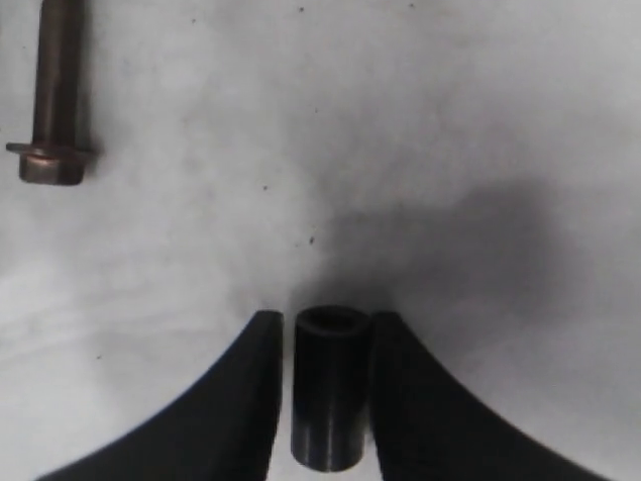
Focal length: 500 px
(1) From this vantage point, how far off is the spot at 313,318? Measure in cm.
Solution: about 11.2 centimeters
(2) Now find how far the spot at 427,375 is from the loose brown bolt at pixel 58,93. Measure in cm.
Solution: about 10.4 centimeters
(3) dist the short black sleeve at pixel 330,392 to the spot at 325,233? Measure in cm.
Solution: about 3.5 centimeters
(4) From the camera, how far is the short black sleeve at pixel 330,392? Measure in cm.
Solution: about 10.5 centimeters
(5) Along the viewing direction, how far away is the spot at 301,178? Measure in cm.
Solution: about 11.5 centimeters
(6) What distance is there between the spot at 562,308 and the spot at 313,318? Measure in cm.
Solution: about 5.2 centimeters
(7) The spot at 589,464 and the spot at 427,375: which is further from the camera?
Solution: the spot at 589,464
